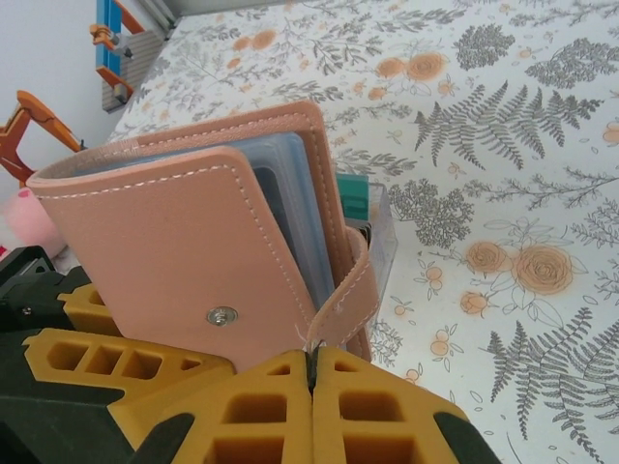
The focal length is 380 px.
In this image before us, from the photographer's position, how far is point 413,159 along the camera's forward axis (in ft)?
1.23

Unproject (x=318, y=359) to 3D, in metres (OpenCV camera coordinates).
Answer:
(0.002, 0.028, 0.084)

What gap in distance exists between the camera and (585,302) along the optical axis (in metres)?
0.27

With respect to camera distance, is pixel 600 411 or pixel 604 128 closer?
pixel 600 411

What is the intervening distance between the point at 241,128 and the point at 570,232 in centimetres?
29.1

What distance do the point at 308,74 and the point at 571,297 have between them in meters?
0.38

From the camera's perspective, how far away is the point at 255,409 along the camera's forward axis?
7.2 cm

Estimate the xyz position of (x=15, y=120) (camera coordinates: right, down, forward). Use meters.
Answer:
(-0.456, -0.172, 0.585)

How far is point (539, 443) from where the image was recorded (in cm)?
24.9

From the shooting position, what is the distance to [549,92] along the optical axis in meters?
0.35

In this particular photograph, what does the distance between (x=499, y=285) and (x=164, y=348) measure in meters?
0.26

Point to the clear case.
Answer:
[385, 237]

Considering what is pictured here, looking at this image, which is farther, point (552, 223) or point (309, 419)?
point (552, 223)

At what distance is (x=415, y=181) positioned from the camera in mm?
366

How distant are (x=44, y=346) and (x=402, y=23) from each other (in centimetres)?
48.7

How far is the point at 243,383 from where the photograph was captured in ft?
0.24

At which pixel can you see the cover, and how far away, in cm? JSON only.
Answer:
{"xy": [184, 242], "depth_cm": 9.9}

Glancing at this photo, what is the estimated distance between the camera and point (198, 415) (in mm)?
63

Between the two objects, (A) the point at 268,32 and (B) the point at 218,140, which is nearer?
(B) the point at 218,140
